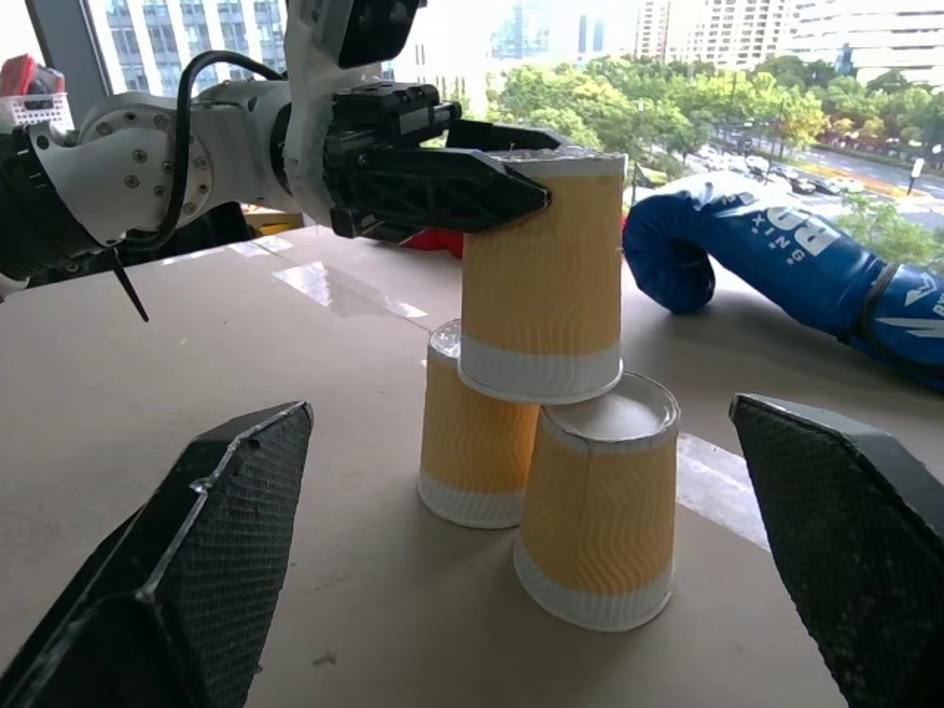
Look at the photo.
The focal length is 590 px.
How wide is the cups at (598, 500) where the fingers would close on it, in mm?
58 millimeters

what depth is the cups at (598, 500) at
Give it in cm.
21.7 centimeters

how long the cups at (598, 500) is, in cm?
8.8 centimeters

